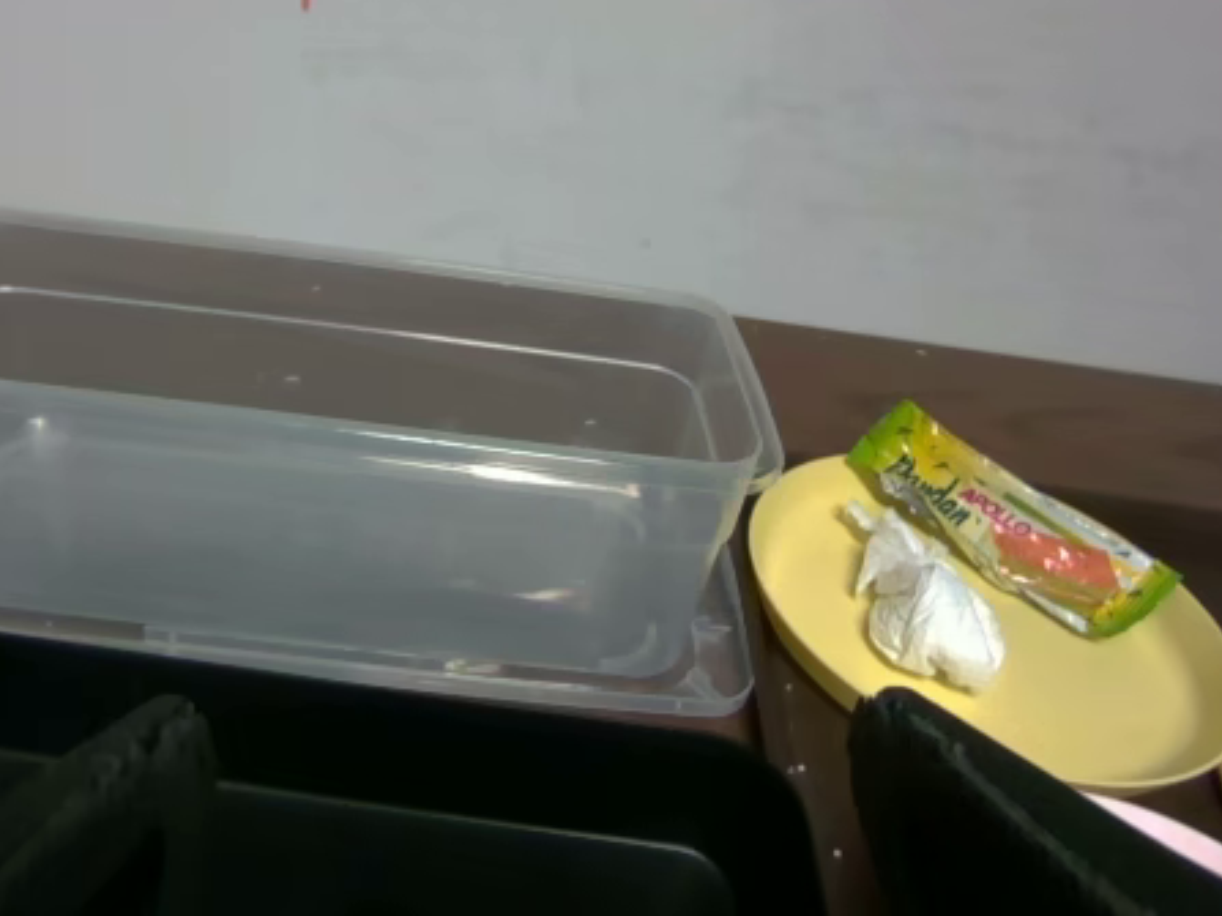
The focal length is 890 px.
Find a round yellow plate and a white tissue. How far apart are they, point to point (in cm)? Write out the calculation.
Round yellow plate: pixel (1116, 709), depth ≈ 32.6 cm
White tissue: pixel (936, 624), depth ≈ 32.1 cm
Gap in the image plane ≈ 7.8 cm
Depth gap = 32.6 - 32.1 = 0.5 cm
Total distance = √(gap in the image plane² + depth gap²) = √(7.8² + 0.5²) = 7.8 cm
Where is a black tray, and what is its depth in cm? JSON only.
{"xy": [405, 802], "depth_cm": 26.4}
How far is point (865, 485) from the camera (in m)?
0.41
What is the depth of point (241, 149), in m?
0.58
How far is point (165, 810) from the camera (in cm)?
9.0
